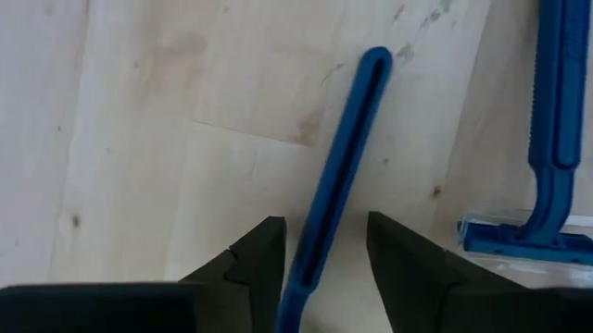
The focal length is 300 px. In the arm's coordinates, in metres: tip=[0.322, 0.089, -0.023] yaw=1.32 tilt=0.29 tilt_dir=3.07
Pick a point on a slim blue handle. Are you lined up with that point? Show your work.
Slim blue handle: at (338, 176)
Spot straight below the gripper: (326, 221)
Error right in the picture ≈ 0.003 m
Error up in the picture ≈ 0.017 m
Picture right, in the arm's axes = (cos(yaw), sin(yaw)) = (cos(1.32), sin(1.32)) = (0.248, 0.969)
Picture up, in the arm's axes = (-sin(yaw), cos(yaw)) = (-0.969, 0.248)
Move = error right · picture right + error up · picture up = 0.003 · (0.248, 0.969) + 0.017 · (-0.969, 0.248) = (-0.016, 0.007) m
Goal = tip + move = (0.322, 0.089) + (-0.016, 0.007) = (0.306, 0.096) m
Distance to move = √((-0.016)² + 0.007²) = 0.017 m
Lined up (within 0.02 m)? 0.017 < 0.02, so yes
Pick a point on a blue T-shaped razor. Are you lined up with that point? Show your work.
Blue T-shaped razor: at (546, 138)
Spot straight below the gripper: (326, 221)
Error right in the picture ≈ 0.055 m
Error up in the picture ≈ 0.028 m
Picture right, in the arm's axes = (cos(yaw), sin(yaw)) = (cos(1.32), sin(1.32)) = (0.248, 0.969)
Picture up, in the arm's axes = (-sin(yaw), cos(yaw)) = (-0.969, 0.248)
Move = error right · picture right + error up · picture up = 0.055 · (0.248, 0.969) + 0.028 · (-0.969, 0.248) = (-0.013, 0.060) m
Goal = tip + move = (0.322, 0.089) + (-0.013, 0.060) = (0.309, 0.149) m
Distance to move = √((-0.013)² + 0.060²) = 0.061 m
Lined up (within 0.02 m)? 0.061 ≥ 0.02, so no
